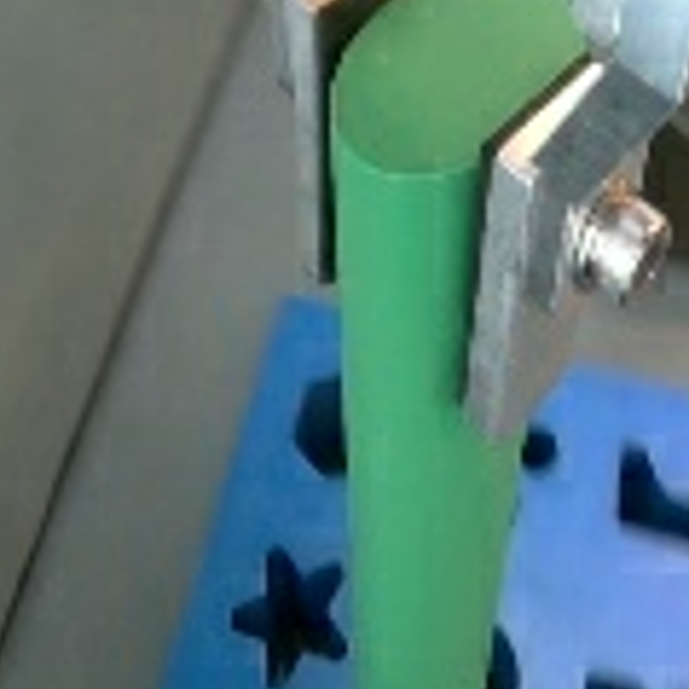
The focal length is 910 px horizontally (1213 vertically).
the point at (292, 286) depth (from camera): 488 mm
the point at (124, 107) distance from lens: 509 mm
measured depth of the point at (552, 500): 359 mm
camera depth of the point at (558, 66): 130 mm
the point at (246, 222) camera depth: 512 mm
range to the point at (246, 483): 370 mm
